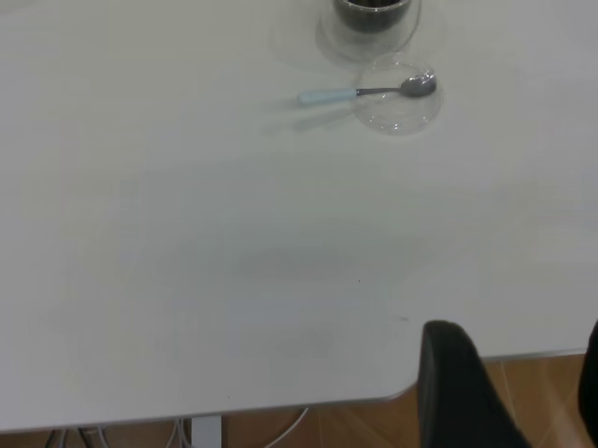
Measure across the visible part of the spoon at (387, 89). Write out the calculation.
Actual size ≈ 13.6 cm
Endpoints: (301, 104), (436, 82)
Apparent size = √((436 − 301)² + (104 − 82)²) = 137 px
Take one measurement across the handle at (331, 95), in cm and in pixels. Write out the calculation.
Actual size ≈ 5.9 cm
Endpoints: (297, 99), (356, 93)
Apparent size = √((356 − 297)² + (99 − 93)²) = 59 px
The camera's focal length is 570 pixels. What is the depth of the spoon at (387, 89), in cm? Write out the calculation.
Distance = focal length × actual size / apparent size = 570 × 13.6 / 137 = 56.6 cm
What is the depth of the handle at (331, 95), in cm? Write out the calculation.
Distance = focal length × actual size / apparent size = 570 × 5.9 / 59 = 57.0 cm
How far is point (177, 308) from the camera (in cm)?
48.4
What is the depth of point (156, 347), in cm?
47.0
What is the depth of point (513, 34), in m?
0.606
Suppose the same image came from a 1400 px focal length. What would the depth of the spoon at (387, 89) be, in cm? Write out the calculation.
Distance = focal length × actual size / apparent size = 1400 × 13.6 / 137 = 139.0 cm
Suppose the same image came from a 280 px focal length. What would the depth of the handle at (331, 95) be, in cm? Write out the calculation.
Distance = focal length × actual size / apparent size = 280 × 5.9 / 59 = 28.0 cm
